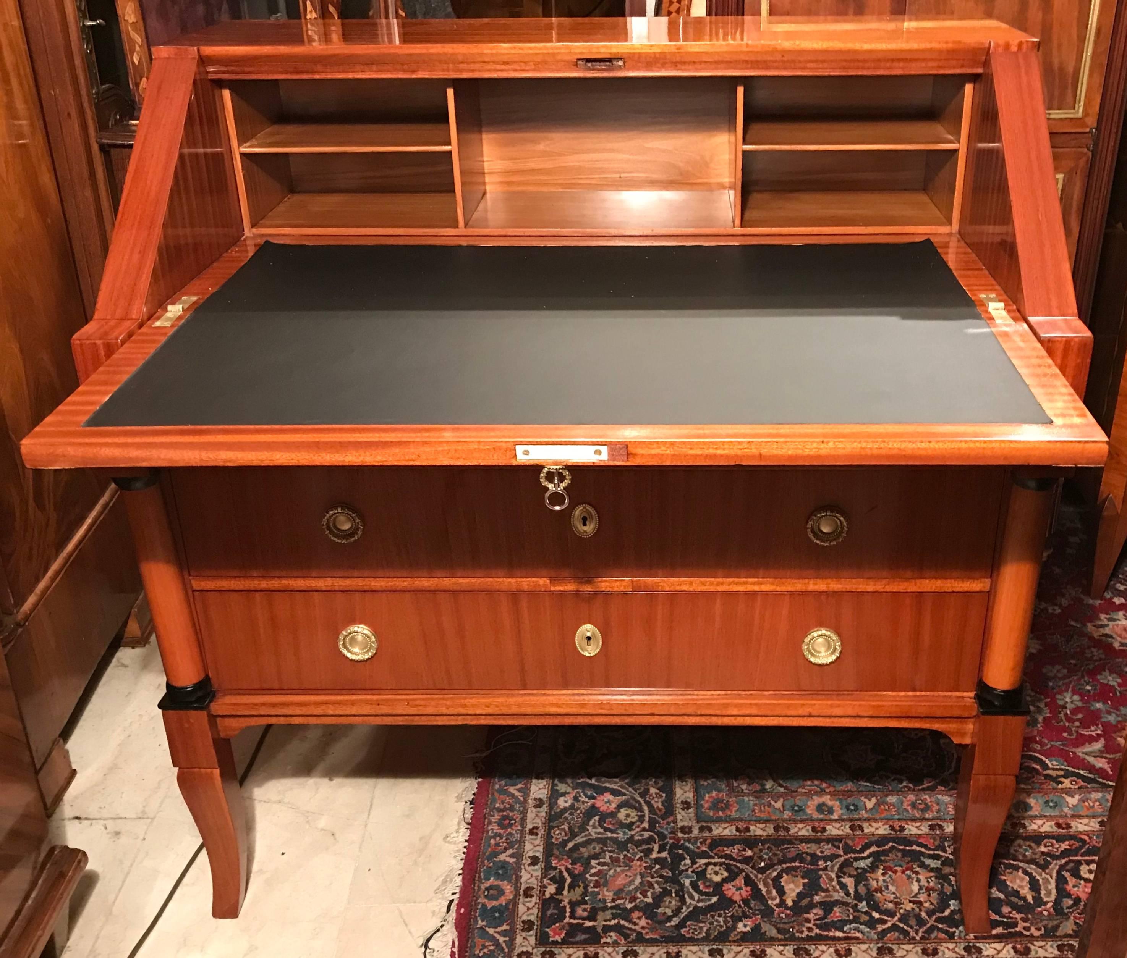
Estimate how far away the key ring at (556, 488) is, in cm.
126.5
